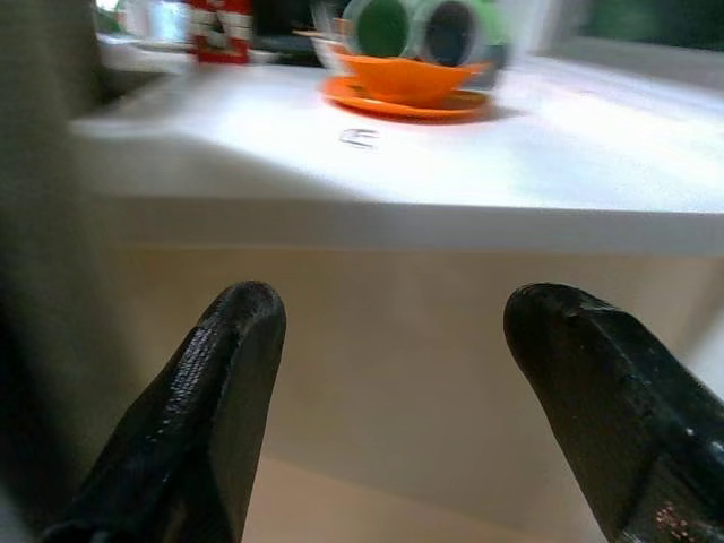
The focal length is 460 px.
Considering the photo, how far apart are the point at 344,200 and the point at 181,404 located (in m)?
0.24

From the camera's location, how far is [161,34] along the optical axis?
976 millimetres

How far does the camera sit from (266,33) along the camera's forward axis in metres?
0.88

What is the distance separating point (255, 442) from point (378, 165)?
0.31m

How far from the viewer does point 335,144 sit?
1.329 ft

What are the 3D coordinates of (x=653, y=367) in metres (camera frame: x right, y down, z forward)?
(0.040, 0.014, 0.064)

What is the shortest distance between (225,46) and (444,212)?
718 millimetres

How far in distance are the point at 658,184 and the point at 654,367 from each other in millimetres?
368

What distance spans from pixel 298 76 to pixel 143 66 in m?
0.26

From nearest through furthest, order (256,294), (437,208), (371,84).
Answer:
(256,294), (437,208), (371,84)

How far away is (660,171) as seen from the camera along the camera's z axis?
39.5 centimetres

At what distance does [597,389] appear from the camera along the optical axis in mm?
69

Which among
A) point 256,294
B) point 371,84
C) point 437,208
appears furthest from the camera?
point 371,84

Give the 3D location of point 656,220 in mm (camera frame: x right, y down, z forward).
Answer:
(207, -32, 322)

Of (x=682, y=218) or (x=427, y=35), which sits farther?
(x=427, y=35)

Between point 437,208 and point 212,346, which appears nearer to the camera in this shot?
point 212,346

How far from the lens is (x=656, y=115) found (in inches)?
19.67

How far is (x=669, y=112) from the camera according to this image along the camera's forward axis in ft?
1.58

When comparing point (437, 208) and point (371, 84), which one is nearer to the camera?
point (437, 208)

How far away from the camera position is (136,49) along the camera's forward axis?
2.849 feet

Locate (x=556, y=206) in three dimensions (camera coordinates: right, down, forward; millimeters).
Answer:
(132, -41, 314)

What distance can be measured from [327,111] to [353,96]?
0.114 feet

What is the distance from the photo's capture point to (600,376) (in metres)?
0.07
